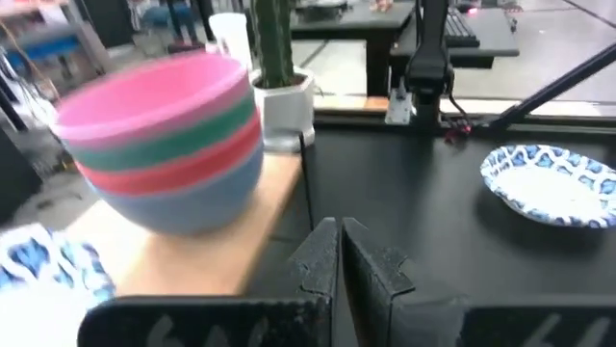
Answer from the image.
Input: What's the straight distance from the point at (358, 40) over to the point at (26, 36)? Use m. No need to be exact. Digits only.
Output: 4.39
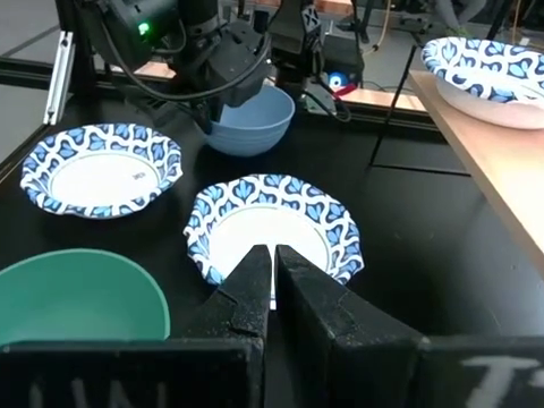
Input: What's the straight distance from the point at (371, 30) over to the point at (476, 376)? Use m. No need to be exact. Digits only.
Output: 5.01
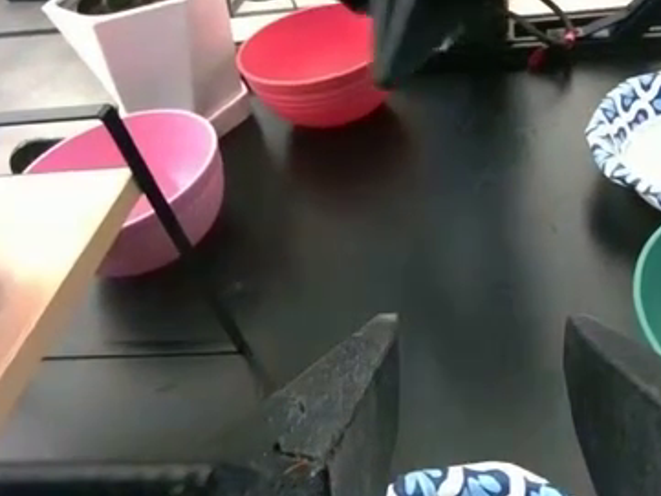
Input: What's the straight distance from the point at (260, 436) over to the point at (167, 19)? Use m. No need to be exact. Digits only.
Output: 0.51
